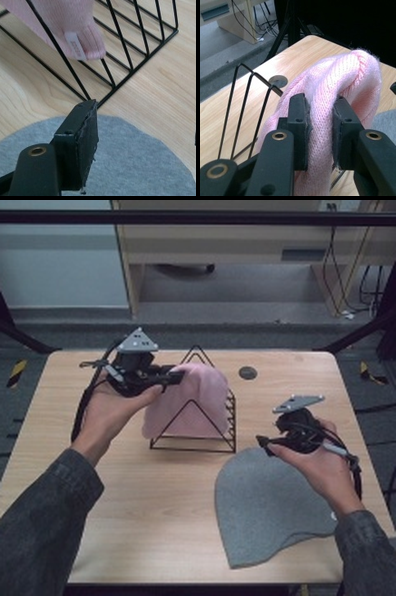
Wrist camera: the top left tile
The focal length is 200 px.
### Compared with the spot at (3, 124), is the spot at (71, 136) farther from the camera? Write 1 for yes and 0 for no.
0

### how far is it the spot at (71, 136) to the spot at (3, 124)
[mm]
167 millimeters.

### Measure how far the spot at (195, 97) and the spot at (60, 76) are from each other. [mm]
157 millimeters.

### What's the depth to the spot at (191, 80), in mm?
223 millimeters.

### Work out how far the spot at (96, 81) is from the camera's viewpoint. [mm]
231 millimeters.

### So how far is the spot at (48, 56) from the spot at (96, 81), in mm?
68 millimeters.

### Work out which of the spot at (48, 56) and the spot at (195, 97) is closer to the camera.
The spot at (195, 97).

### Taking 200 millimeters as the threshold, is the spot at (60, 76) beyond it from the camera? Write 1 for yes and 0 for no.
1

